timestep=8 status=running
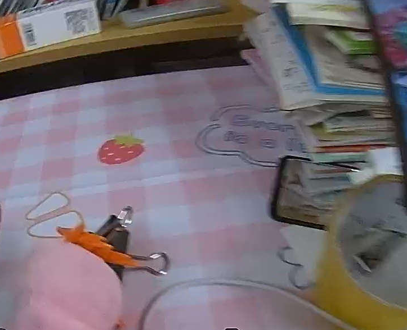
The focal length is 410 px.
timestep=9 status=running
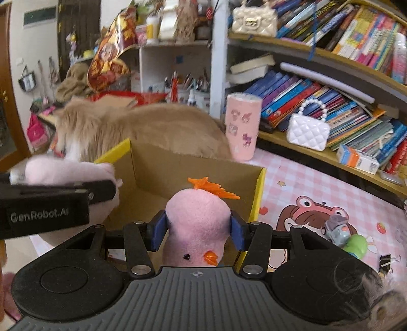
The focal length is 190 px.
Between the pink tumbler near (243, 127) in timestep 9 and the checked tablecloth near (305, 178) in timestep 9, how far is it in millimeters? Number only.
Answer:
210
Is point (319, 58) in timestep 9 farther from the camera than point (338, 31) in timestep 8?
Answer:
Yes.
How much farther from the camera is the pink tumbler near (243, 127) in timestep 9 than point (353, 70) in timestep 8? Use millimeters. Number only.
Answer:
179
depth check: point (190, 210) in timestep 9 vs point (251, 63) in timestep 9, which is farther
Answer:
point (251, 63) in timestep 9
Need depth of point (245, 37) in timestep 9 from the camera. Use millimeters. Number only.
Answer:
420
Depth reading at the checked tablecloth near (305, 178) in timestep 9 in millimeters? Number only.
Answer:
433
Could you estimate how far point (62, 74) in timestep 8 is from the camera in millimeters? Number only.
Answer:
483
